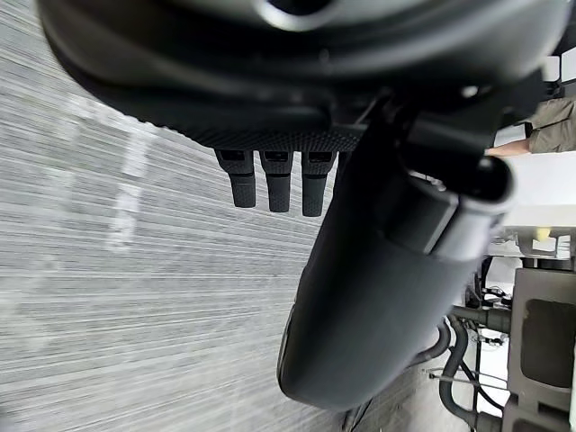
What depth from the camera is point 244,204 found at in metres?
0.170

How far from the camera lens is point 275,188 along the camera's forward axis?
0.555ft

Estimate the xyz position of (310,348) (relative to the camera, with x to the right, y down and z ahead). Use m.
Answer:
(0.003, 0.029, 0.065)

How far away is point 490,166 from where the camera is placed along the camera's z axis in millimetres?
50

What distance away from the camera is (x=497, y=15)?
37mm

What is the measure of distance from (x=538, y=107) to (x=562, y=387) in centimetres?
100.9

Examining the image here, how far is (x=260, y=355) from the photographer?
868 mm

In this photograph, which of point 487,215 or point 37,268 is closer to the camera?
point 487,215

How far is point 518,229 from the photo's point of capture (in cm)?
76.2

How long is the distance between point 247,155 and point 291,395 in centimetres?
9.5

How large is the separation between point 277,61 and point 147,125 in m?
0.698

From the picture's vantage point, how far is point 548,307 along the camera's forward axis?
0.743 meters

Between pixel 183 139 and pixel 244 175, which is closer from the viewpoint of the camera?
pixel 244 175

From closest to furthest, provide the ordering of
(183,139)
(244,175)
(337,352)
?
1. (337,352)
2. (244,175)
3. (183,139)

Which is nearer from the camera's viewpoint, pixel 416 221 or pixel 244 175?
pixel 416 221

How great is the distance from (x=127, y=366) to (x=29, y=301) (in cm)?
23.7

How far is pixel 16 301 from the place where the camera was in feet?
1.542

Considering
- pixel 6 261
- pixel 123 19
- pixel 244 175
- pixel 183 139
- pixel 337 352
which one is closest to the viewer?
pixel 123 19

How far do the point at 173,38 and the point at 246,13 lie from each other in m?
0.012

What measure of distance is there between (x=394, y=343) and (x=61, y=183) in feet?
2.177

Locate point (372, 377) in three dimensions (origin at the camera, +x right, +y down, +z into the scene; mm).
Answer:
(17, 36, 65)

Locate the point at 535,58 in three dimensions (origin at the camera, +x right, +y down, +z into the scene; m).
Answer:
(0.039, -0.028, 0.043)

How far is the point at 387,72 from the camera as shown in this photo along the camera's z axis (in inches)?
1.69
